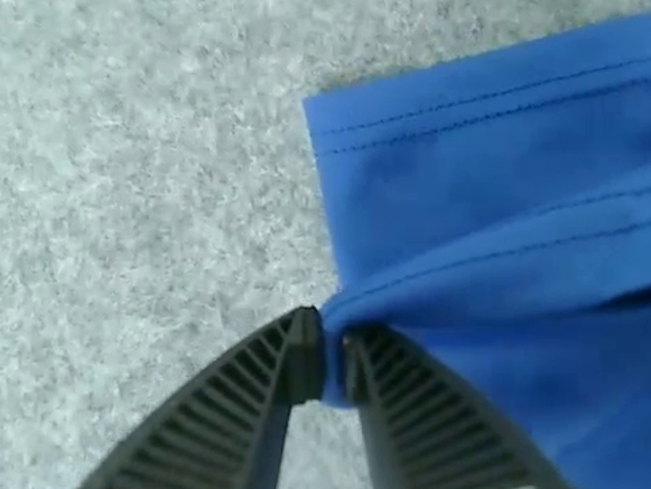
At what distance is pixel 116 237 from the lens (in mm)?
199

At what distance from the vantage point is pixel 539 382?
148mm

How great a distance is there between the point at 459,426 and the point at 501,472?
0.46 inches

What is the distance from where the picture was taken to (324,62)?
18.3 cm

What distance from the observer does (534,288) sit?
13.5 cm

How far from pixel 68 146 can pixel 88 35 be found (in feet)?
0.122

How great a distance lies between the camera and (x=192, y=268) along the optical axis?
0.630 feet

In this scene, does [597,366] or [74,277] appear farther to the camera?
[74,277]

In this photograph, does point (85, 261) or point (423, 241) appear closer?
point (423, 241)

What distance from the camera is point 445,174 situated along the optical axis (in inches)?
6.37

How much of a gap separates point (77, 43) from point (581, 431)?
192 mm

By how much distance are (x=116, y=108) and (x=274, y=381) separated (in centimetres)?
13.0

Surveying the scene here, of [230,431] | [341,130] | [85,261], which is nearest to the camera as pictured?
[230,431]

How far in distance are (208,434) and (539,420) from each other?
0.296 feet

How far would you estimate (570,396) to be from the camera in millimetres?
147

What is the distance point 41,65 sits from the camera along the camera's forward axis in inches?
8.24

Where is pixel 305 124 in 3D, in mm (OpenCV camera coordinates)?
(-6, -36, 184)

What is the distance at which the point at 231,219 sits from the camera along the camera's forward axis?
0.189 m

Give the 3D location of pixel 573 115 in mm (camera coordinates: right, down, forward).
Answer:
(64, -33, 154)

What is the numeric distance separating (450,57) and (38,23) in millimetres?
139

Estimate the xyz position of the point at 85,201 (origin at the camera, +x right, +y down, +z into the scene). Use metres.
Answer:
(-0.078, -0.014, 0.203)

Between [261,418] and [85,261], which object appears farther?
[85,261]

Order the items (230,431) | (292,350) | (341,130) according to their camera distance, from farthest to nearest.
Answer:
(341,130) → (292,350) → (230,431)
